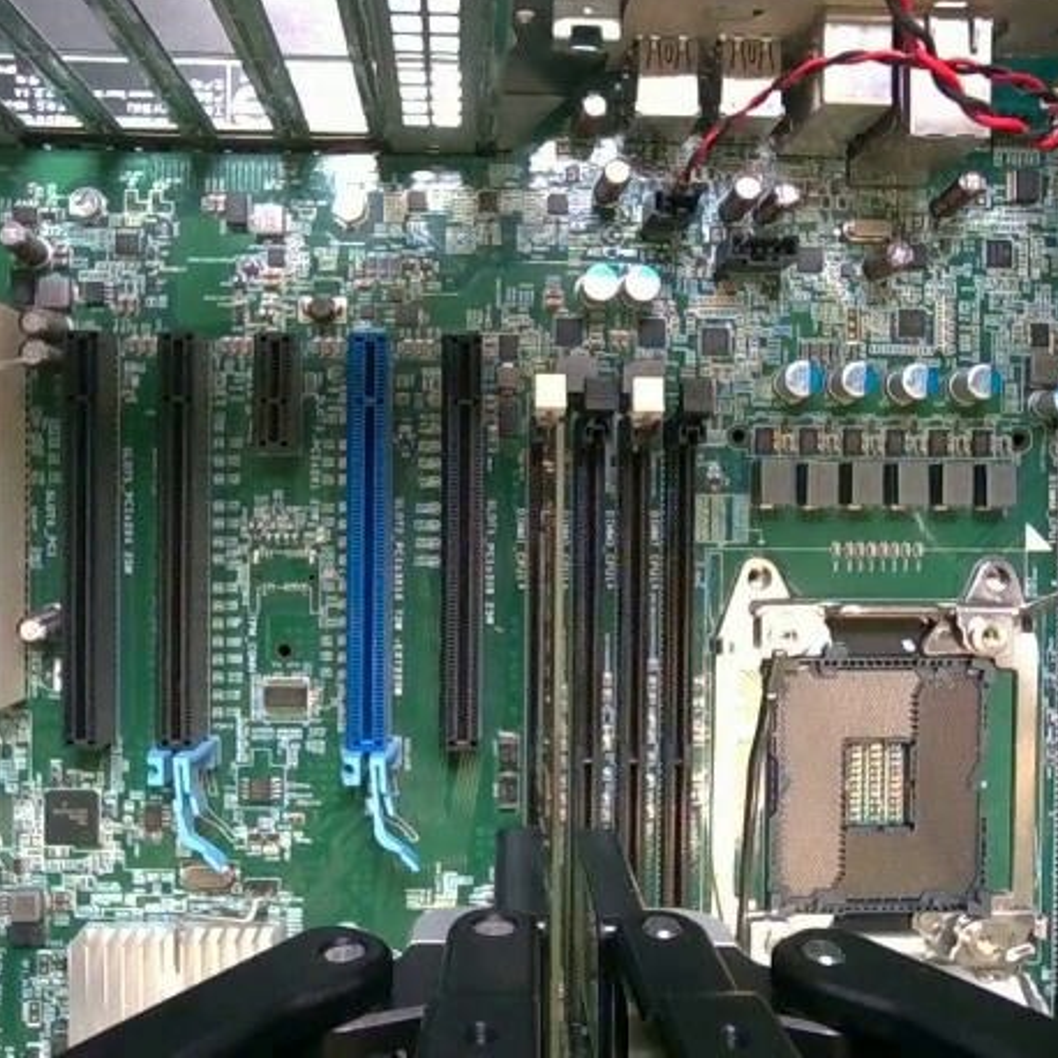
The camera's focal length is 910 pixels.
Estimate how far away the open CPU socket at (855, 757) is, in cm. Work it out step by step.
Real size ≈ 7.7 cm
Endpoints: (714, 757), (1038, 757)
Apparent size = 1038 − 714 = 324 px
Depth = focal length × real size ÷ apparent size = 910 × 7.7 ÷ 324 = 21.6 cm
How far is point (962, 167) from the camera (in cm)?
21.1
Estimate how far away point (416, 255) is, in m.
0.21
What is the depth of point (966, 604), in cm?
21.1
